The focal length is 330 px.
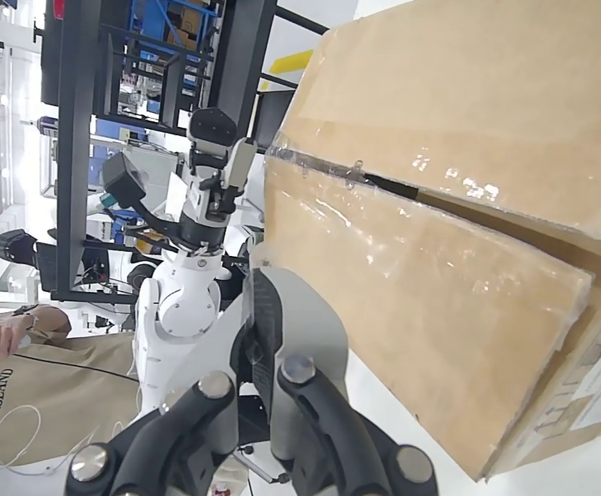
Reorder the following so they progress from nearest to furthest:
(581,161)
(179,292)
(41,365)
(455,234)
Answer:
(581,161) < (455,234) < (179,292) < (41,365)

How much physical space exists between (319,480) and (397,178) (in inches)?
7.76

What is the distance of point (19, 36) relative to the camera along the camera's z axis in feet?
11.880

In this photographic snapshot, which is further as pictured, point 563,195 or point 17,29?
point 17,29

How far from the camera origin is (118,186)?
13.19 inches

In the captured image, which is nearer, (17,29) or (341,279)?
(341,279)

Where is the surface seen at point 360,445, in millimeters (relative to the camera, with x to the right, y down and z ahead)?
(12, 41, 66)

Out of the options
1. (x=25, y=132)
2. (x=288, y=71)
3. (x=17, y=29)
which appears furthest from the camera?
(x=25, y=132)

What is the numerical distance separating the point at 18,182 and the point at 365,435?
6.198m

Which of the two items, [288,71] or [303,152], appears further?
[288,71]

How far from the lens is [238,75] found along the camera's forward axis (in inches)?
30.69

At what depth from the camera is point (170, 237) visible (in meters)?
0.397

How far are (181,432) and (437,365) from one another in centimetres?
16.4

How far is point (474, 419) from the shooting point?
0.562ft

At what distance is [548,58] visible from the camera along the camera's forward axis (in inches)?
6.33

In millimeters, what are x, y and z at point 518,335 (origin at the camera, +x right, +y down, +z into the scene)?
(101, 41, 158)

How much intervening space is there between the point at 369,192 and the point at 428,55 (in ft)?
0.307

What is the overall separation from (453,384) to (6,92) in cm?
594.3

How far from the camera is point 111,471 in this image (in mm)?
60

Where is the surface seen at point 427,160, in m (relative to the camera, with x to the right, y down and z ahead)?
(0.077, -0.052, 0.214)

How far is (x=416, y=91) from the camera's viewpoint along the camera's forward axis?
0.228 meters

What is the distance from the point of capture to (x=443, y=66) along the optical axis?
21.2 centimetres

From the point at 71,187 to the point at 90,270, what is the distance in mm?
968
